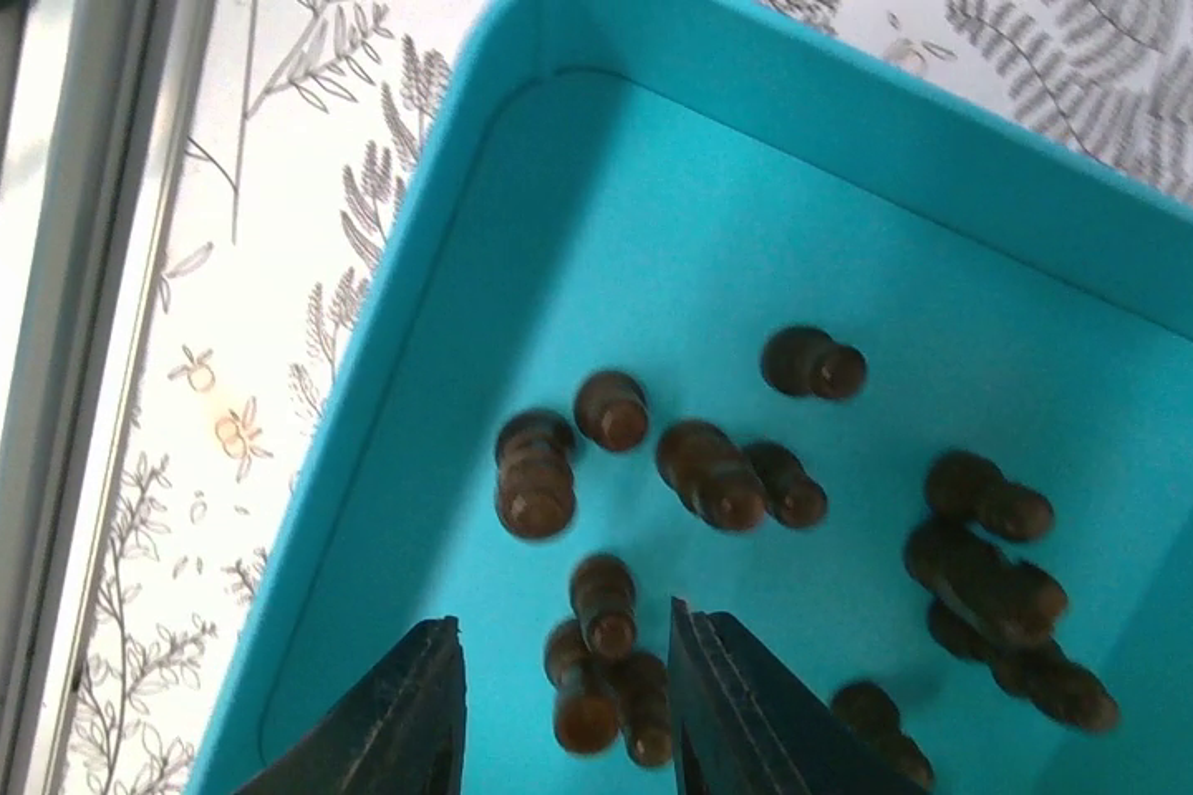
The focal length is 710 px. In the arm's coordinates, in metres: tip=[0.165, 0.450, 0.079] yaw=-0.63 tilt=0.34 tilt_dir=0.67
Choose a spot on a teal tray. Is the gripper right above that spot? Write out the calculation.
Teal tray: at (698, 183)
Spot straight below the gripper: (558, 518)
Gap right in the picture ≈ 0.031 m
Gap up in the picture ≈ 0.073 m
Picture right, in the arm's axes = (cos(yaw), sin(yaw)) = (cos(-0.63), sin(-0.63)) = (0.808, -0.589)
Picture up, in the arm's axes = (-sin(yaw), cos(yaw)) = (0.589, 0.808)
Move = gap right * picture right + gap up * picture up = 0.031 * (0.808, -0.589) + 0.073 * (0.589, 0.808) = (0.068, 0.041) m
Target = tip + move = (0.165, 0.450) + (0.068, 0.041) = (0.233, 0.491) m
Length of the move = sqrt(0.068^2 + 0.041^2) = 0.079 m
Lined up (within 0.02 m)? 0.079 >= 0.02, so no
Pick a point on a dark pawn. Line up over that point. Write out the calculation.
Dark pawn: at (971, 496)
Spot straight below the gripper: (558, 518)
Gap right in the picture ≈ 0.088 m
Gap up in the picture ≈ 0.006 m
Picture right, in the arm's axes = (cos(yaw), sin(yaw)) = (cos(-0.63), sin(-0.63)) = (0.808, -0.589)
Picture up, in the arm's axes = (-sin(yaw), cos(yaw)) = (0.589, 0.808)
Move = gap right * picture right + gap up * picture up = 0.088 * (0.808, -0.589) + 0.006 * (0.589, 0.808) = (0.075, -0.047) m
Target = tip + move = (0.165, 0.450) + (0.075, -0.047) = (0.240, 0.403) m
Length of the move = sqrt(0.075^2 + (-0.047)^2) = 0.089 m
Lined up before the move (within 0.02 m)? 0.089 >= 0.02, so no
